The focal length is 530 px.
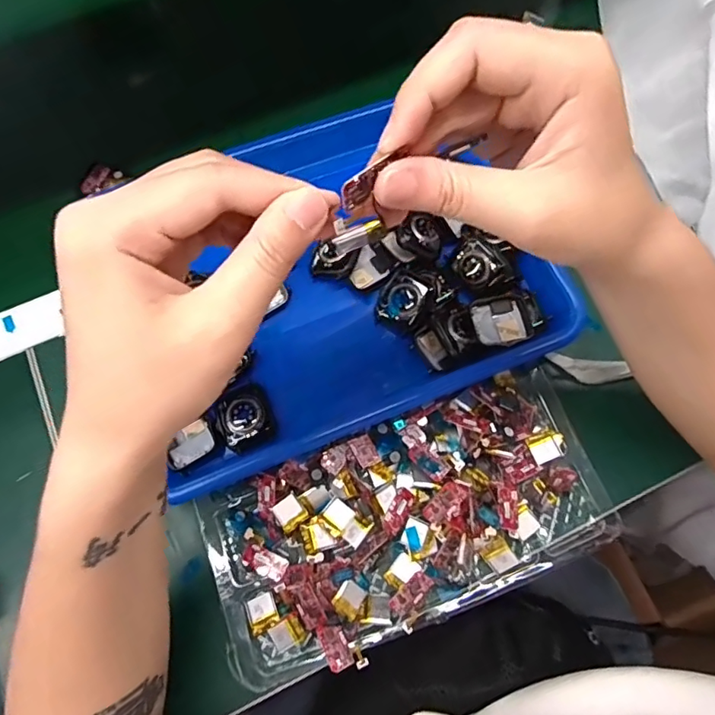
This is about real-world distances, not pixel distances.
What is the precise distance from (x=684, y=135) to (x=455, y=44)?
12.90 inches

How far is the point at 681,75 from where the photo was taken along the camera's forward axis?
1.294 feet

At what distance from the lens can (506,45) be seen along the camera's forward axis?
0.537 feet

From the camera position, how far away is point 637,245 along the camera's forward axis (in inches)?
8.09

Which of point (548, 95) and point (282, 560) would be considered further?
point (282, 560)

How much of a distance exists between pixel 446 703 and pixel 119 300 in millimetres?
395

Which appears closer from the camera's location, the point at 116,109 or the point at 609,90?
the point at 609,90

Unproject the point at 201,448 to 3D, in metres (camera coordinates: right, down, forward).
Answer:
(-0.105, 0.061, 0.352)

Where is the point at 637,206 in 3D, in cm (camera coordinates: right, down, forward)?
(10.6, -5.7, 19.9)

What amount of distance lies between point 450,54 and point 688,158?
0.324m

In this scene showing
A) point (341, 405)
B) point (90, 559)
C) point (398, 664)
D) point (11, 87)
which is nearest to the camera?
point (90, 559)

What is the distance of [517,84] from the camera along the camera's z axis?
17.2 centimetres

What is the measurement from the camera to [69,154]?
857mm

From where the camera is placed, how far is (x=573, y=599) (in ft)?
1.679

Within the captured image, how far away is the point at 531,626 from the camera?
1.440ft

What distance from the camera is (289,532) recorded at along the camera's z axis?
0.342m

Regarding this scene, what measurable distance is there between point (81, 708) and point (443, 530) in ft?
0.686

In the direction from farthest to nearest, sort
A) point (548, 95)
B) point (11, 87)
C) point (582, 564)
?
point (11, 87) > point (582, 564) > point (548, 95)

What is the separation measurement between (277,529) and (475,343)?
0.182 meters

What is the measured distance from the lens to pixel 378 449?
354 millimetres

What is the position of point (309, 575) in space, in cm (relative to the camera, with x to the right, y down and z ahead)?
(-3.0, 13.7, 33.0)

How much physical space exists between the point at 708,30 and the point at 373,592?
459 millimetres

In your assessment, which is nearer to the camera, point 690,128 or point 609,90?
point 609,90
